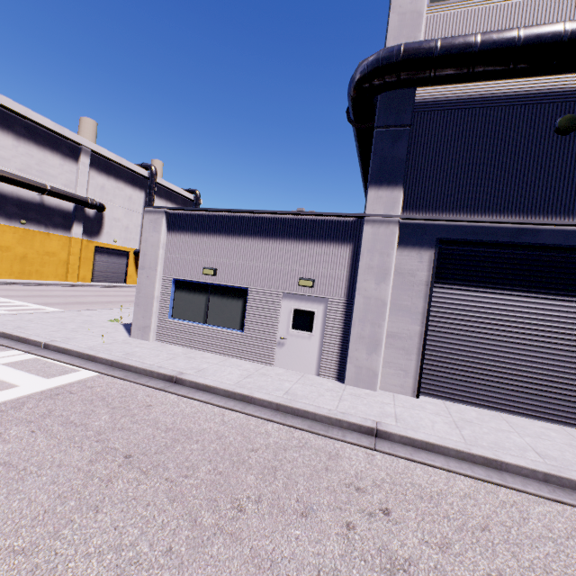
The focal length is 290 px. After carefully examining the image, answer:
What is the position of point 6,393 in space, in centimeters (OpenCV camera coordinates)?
(-590, 222, 604)

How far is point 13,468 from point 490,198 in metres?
10.9

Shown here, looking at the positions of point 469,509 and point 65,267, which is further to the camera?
point 65,267

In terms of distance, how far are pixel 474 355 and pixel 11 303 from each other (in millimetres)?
22371

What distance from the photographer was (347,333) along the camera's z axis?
28.1ft

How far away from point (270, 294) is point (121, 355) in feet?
15.9

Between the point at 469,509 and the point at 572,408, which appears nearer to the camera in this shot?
the point at 469,509

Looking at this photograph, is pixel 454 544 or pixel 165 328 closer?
pixel 454 544

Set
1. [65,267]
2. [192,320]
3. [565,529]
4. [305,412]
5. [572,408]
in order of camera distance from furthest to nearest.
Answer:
[65,267], [192,320], [572,408], [305,412], [565,529]

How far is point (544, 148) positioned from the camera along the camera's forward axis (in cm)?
717

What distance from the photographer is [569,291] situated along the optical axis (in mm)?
7188

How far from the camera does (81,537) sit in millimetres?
3119

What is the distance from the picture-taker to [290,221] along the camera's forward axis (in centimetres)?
920

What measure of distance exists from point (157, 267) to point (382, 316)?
7.99 m

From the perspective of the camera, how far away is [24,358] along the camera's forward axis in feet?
26.7

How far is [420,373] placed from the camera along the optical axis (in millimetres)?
7891

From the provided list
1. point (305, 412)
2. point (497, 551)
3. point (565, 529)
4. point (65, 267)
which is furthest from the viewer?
point (65, 267)

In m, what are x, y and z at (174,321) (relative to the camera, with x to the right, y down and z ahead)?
(-4.15, 1.23, 10.49)

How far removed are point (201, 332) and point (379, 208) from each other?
7.10m

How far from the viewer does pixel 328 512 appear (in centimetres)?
388

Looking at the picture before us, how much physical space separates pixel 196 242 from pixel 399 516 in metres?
9.24

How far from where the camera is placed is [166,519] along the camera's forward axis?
3467 mm

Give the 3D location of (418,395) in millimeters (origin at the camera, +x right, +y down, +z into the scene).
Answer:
(3588, 2947, 7891)
